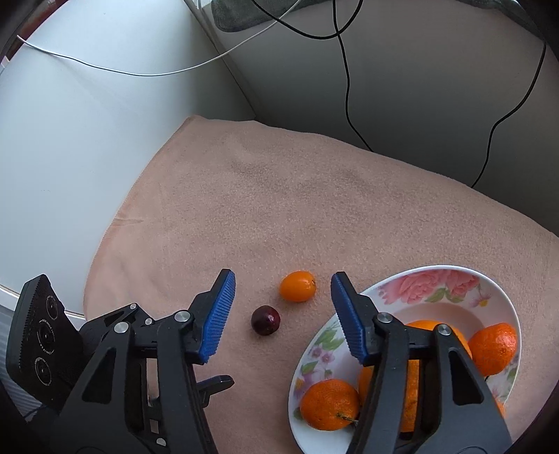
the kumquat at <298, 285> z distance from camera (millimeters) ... 151
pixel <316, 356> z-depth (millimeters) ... 116
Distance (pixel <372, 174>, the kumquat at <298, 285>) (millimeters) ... 122
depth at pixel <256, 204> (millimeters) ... 215
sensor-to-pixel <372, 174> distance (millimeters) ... 186
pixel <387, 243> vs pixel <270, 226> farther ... pixel <270, 226>
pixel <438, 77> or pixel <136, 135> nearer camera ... pixel <438, 77>
